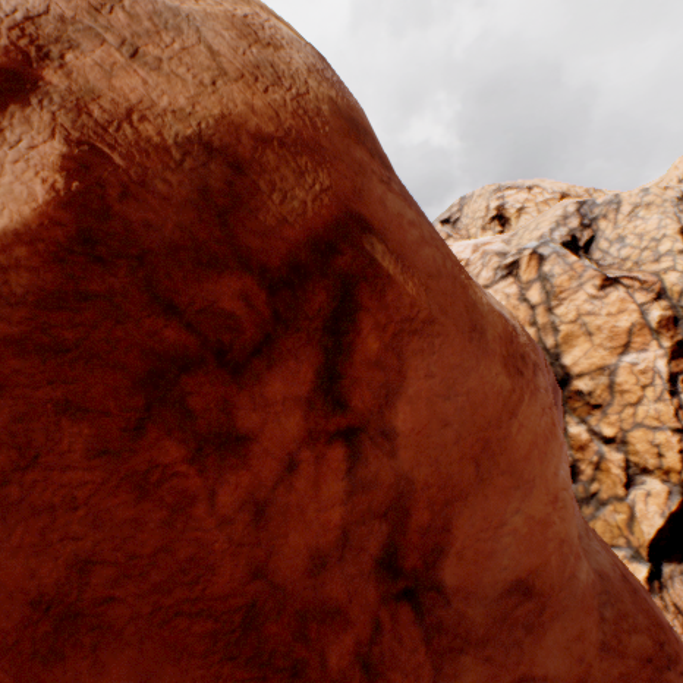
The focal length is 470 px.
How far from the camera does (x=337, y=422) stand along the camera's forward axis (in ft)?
11.1

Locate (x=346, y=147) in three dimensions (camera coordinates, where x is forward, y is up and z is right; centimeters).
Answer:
(392, 151, 3)

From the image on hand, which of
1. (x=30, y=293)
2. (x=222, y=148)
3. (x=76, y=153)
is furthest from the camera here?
(x=222, y=148)

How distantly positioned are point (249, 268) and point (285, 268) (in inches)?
9.8

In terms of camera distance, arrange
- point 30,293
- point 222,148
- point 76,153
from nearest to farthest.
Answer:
point 30,293
point 76,153
point 222,148

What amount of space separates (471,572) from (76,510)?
3.28 meters

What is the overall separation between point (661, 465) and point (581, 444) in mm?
3114

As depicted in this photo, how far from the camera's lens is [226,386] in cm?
299

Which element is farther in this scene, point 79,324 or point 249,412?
point 249,412

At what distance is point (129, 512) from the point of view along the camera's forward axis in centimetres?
274

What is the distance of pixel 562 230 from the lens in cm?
2536

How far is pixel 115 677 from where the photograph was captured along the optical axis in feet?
8.55

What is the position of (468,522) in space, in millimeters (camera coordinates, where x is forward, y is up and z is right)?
(4072, -1627, 1123)

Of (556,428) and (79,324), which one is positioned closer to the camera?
(79,324)

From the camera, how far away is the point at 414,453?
374 centimetres

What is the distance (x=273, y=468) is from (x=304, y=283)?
1.29m

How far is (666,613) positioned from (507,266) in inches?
664

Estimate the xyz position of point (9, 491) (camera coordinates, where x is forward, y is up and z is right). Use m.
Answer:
(2.49, -0.85, -1.87)

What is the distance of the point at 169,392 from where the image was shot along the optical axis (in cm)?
283

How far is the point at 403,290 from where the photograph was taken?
12.1ft

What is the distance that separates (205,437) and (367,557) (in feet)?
5.40

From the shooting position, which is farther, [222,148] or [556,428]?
[556,428]

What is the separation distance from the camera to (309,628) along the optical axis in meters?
3.14
